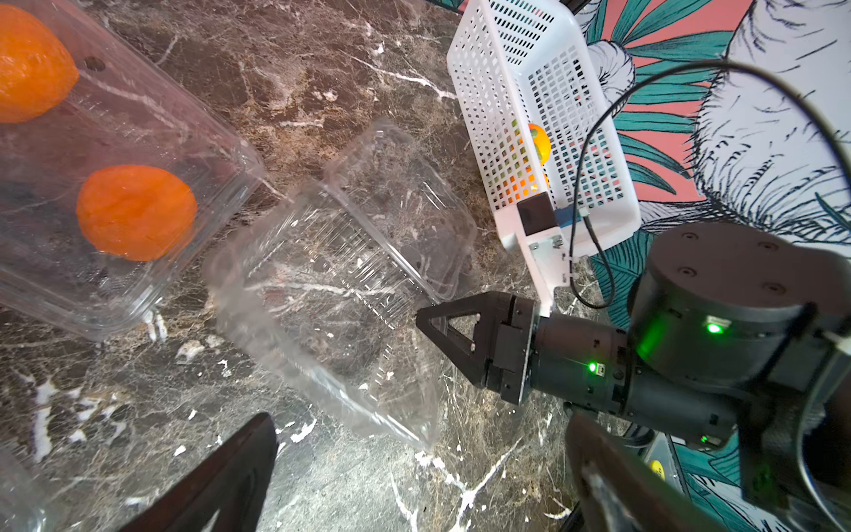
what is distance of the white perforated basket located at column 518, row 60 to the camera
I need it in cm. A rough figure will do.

around 52 centimeters

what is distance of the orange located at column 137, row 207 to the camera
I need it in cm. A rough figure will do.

around 17 centimeters

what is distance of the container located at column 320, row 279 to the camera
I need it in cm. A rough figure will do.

around 27 centimeters

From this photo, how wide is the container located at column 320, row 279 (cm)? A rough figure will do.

around 28 centimeters

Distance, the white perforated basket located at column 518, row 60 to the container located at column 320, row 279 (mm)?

around 500 millimeters

